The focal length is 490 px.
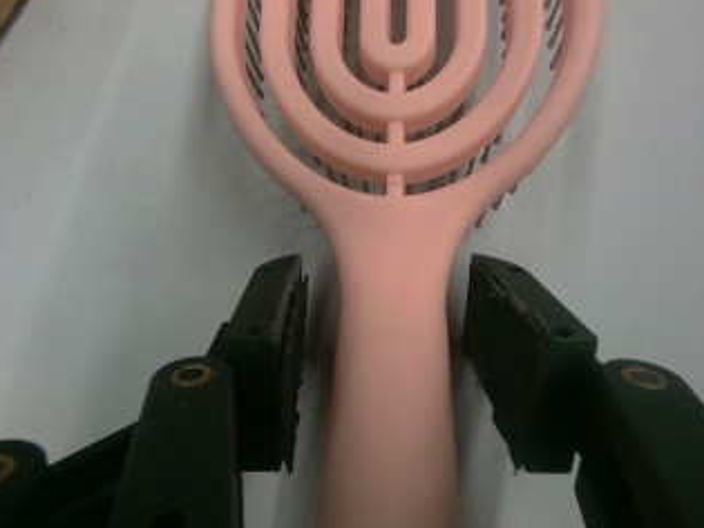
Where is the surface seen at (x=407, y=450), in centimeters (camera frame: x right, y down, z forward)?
(0.9, 3.1, 8.1)

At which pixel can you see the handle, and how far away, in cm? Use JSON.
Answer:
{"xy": [396, 365], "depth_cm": 8.5}

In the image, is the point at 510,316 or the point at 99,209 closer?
the point at 510,316

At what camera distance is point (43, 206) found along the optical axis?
0.126m

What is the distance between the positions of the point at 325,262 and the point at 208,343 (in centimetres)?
3.4

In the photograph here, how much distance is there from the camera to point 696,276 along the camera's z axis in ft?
0.379

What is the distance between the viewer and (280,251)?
0.396ft

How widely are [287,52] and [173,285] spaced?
6.3 centimetres

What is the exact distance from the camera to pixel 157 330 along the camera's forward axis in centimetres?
11.7

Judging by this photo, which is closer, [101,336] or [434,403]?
[434,403]

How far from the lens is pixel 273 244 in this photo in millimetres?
121

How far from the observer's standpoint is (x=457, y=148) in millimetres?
89

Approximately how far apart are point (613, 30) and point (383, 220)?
94 mm

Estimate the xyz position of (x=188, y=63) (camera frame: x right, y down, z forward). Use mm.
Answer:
(-46, -56, 134)

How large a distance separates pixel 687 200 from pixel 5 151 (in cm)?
17.9

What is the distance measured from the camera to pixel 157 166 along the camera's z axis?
0.127m

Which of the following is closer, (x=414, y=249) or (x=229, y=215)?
(x=414, y=249)

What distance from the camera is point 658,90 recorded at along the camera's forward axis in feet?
0.417
